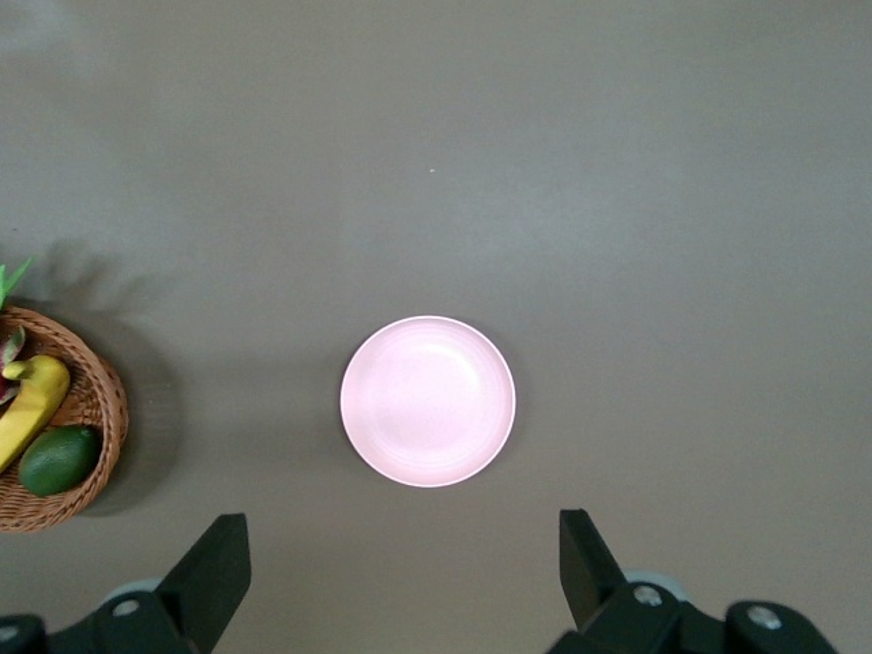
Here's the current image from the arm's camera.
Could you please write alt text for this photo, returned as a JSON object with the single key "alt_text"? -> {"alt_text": "A round pale pink plate beside a partly visible wicker basket of fruit, with black gripper fingers at the bottom edge."}
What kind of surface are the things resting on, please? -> A plain, smooth grey surface.
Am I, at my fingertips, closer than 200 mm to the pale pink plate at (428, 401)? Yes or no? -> No.
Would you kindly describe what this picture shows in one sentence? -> A pale pink plate lies near the middle of the view, with a woven basket holding a banana, a dark green avocado-like fruit and other items partly visible at the left, and two black gripper fingers at the bottom.
